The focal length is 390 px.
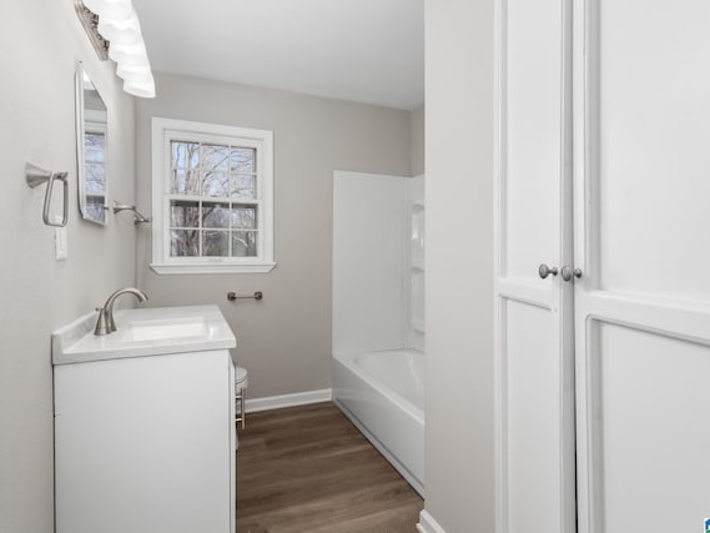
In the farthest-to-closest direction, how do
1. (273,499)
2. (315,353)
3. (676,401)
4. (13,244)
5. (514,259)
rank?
(315,353)
(273,499)
(514,259)
(13,244)
(676,401)

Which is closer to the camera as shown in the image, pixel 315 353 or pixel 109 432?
pixel 109 432

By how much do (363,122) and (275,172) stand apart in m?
0.92

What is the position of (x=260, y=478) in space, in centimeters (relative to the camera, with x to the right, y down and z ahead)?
(-51, 114, 209)

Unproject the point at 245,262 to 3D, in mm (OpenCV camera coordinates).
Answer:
(-842, -29, 2963)

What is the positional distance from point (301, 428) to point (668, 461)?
2.27m

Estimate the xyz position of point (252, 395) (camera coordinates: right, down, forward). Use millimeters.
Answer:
(-790, 989, 2984)

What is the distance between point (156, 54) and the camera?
2.50m

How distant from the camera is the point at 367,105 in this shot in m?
3.36

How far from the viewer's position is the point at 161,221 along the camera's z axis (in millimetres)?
2747

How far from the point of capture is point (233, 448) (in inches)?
53.9

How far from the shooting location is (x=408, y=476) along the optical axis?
81.2 inches

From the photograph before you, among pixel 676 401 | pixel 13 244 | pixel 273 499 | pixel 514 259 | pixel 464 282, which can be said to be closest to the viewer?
pixel 676 401

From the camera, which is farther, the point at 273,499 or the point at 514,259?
the point at 273,499

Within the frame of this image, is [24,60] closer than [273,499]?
Yes

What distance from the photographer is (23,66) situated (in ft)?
3.22

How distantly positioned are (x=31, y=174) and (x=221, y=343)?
72 centimetres

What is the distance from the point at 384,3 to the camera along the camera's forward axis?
204 cm

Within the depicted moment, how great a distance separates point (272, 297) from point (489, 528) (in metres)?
2.16

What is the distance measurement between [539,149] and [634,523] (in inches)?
35.5

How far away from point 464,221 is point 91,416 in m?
1.39

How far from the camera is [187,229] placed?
9.30 ft

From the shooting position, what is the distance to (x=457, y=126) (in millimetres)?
1437
